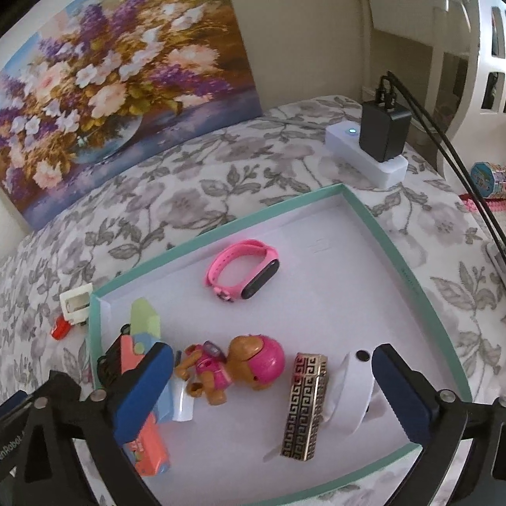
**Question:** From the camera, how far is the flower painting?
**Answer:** About 0.257m.

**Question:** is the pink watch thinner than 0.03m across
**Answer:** no

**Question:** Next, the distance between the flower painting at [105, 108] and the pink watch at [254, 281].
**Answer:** Approximately 0.399m.

